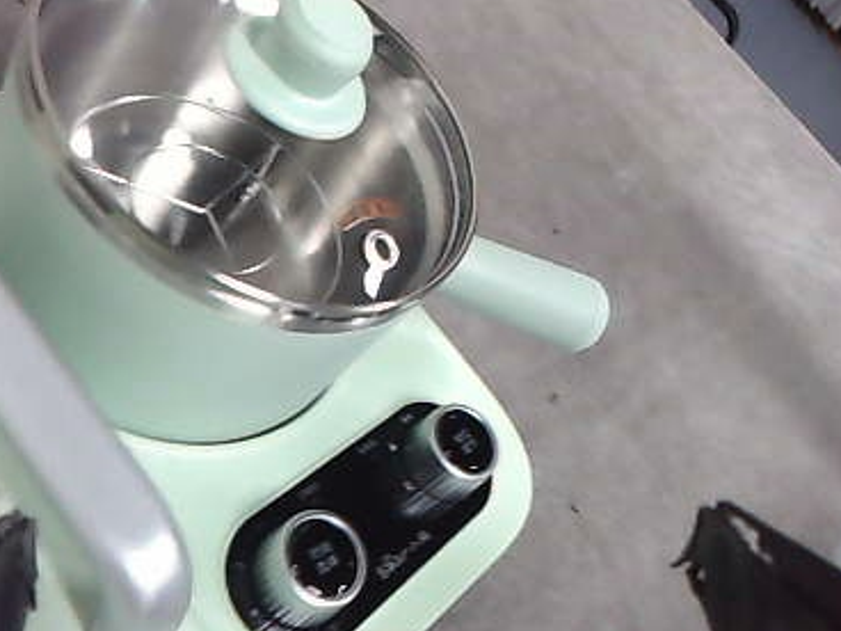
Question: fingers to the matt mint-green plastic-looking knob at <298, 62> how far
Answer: About 20.8 centimetres.

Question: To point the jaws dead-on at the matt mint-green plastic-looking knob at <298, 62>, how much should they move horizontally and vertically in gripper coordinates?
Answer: Left by 2.2 centimetres and up by 2.7 centimetres.

